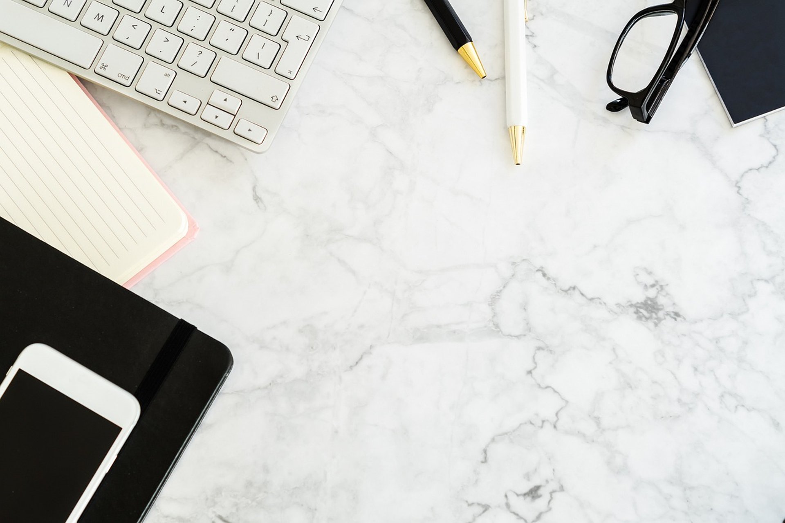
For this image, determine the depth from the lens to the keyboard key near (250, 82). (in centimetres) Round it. Somewhere near 42 cm.
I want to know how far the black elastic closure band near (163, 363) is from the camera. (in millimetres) About 372 mm.
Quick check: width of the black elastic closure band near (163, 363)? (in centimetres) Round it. Around 1 cm, I'd say.
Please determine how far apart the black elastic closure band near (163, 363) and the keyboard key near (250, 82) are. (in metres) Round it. Just about 0.16 m.
